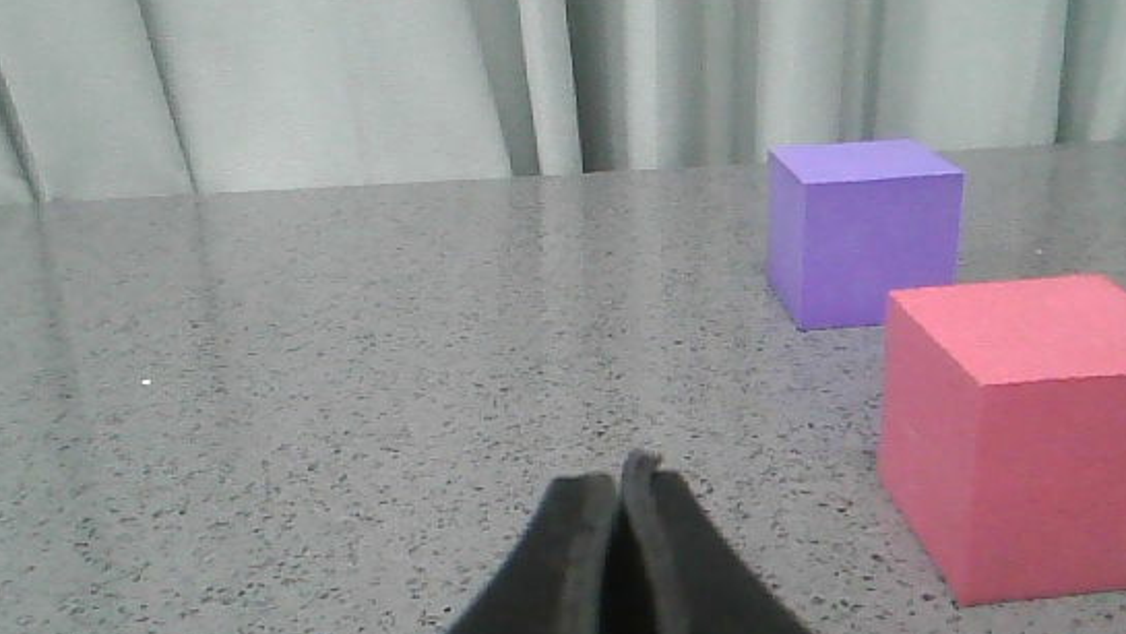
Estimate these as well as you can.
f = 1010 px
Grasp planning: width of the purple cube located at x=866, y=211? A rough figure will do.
It's about 0.08 meters across.
